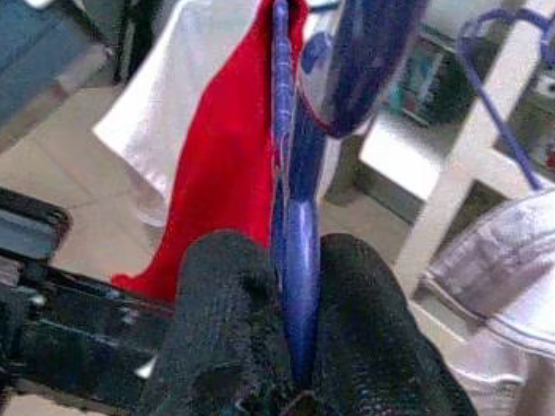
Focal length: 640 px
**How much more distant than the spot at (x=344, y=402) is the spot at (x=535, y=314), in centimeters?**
26.4 cm

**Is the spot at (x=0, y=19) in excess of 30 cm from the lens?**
No

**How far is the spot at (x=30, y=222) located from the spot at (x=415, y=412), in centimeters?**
11.9 cm

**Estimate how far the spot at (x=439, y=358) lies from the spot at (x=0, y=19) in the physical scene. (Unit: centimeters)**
11.2 cm

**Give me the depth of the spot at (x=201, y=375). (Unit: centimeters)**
6.4 cm

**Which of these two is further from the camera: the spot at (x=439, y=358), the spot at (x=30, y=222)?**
The spot at (x=30, y=222)

